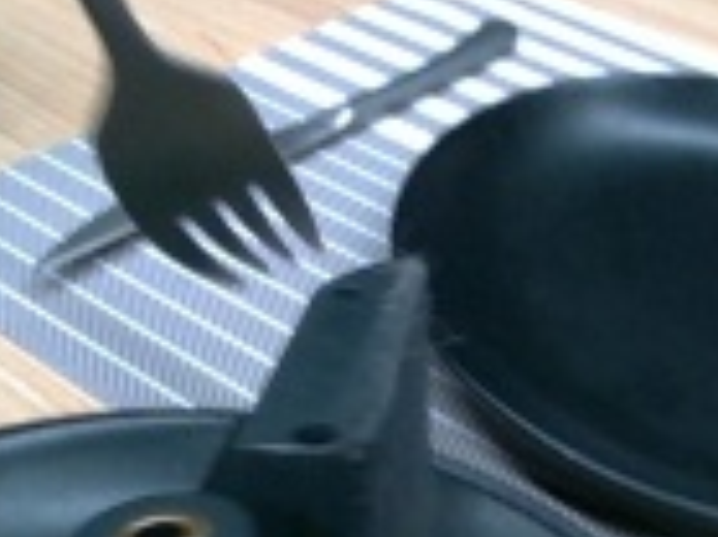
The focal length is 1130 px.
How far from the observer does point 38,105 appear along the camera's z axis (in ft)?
1.340

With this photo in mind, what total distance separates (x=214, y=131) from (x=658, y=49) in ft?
1.137

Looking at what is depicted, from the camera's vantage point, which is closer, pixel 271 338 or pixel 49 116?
pixel 271 338

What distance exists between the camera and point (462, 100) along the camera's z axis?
0.422 metres

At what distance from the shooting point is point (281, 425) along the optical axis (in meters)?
0.079

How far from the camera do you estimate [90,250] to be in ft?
1.108

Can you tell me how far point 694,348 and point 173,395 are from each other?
0.454 ft

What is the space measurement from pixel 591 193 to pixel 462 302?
0.080 metres

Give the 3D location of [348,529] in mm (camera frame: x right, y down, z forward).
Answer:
(0, 17, 75)

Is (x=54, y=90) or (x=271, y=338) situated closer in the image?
(x=271, y=338)

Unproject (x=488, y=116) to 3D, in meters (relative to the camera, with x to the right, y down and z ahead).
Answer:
(0.042, -0.049, 0.360)

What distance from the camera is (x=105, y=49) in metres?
0.152

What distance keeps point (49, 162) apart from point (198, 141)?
0.230 meters

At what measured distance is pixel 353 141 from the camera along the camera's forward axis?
39.6 cm

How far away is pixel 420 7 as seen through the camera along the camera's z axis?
486 mm

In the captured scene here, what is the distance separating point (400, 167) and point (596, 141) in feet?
0.218

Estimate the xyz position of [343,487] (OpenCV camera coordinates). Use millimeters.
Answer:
(-1, 15, 75)

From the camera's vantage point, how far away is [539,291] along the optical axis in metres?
0.316

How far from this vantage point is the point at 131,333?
1.025 feet

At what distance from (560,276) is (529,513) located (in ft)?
0.397
